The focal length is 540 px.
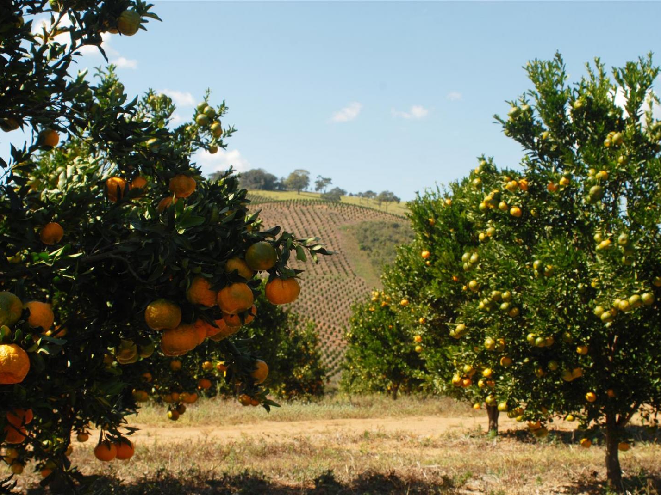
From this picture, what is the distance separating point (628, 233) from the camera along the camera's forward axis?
5.34 meters

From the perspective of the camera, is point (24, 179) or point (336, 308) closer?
point (24, 179)

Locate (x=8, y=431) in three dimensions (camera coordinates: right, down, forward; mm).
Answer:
(-1412, 810, 2344)

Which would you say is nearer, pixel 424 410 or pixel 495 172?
pixel 495 172

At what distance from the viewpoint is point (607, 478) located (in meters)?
6.46

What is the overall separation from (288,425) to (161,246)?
1112cm

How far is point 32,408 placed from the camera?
222cm

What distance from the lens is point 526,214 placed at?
20.9 ft

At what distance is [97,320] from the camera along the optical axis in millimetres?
2348

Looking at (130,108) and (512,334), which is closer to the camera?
(130,108)

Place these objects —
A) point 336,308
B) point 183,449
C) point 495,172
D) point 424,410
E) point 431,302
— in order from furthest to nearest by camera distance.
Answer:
point 336,308 → point 424,410 → point 431,302 → point 183,449 → point 495,172

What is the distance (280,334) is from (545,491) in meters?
11.2

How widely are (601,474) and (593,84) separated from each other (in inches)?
193

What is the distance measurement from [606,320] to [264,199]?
71.6 meters

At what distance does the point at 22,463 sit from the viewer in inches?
171

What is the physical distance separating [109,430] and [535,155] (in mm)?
5747

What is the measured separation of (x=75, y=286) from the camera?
6.87 ft

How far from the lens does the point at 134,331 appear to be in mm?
2331

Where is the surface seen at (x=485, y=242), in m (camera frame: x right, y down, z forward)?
(2.02, -0.07, 7.14)

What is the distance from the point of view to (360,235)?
2443 inches

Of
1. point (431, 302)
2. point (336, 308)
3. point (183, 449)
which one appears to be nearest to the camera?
point (183, 449)

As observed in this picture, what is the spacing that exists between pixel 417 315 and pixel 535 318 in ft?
17.7

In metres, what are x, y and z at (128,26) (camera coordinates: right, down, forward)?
(-1.06, -1.16, 2.81)
